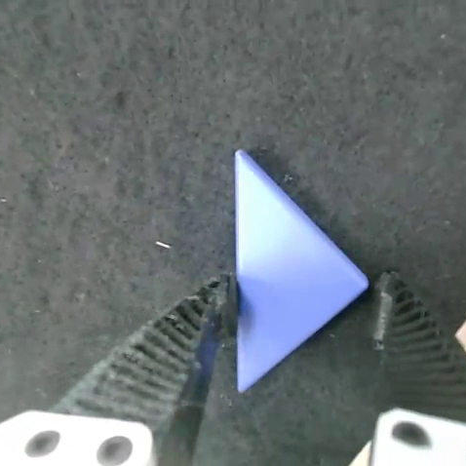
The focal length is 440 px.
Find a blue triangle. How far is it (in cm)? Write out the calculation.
Location: (295, 278)
Endpoints: (237, 271), (358, 269)
Apparent size = √((358 - 237)² + (271 - 269)²) = 121 px
Physical size ≈ 3.2 cm
Depth = focal length × physical size / apparent size = 440 × 3.2 / 121 = 11.6 cm
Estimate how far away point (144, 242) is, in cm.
14.1
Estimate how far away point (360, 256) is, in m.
0.129
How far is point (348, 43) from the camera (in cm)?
11.9
